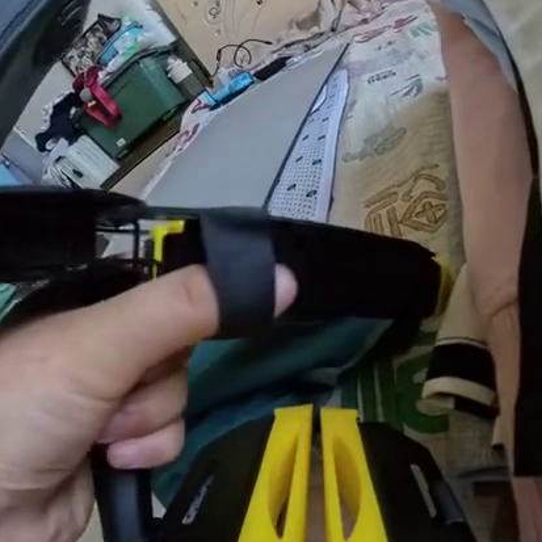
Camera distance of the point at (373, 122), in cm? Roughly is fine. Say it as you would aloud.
fifty-two centimetres
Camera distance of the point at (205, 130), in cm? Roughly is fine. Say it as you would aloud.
one hundred thirty-eight centimetres
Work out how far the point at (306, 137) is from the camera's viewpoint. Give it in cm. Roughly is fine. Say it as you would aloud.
sixty-two centimetres
